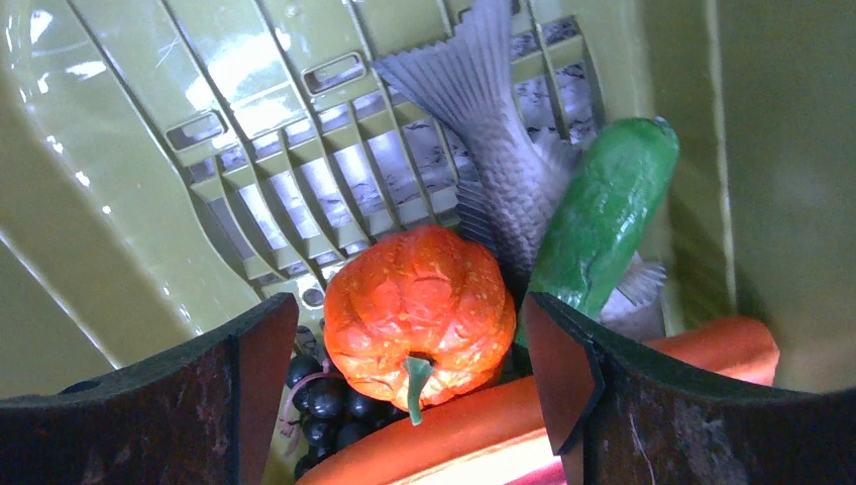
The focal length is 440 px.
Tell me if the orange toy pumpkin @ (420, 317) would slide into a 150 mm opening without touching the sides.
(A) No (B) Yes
B
